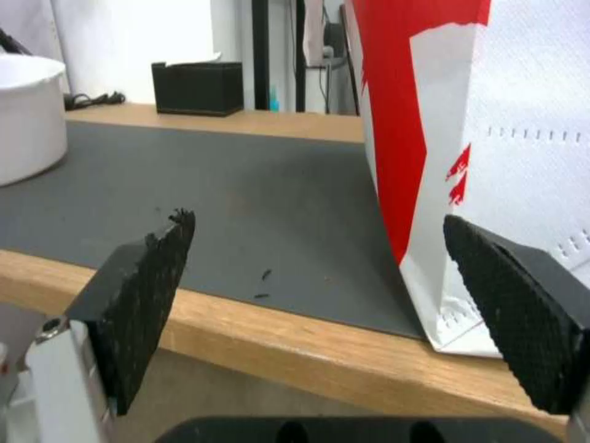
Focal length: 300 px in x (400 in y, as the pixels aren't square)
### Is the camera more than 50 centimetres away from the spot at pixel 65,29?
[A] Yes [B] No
A

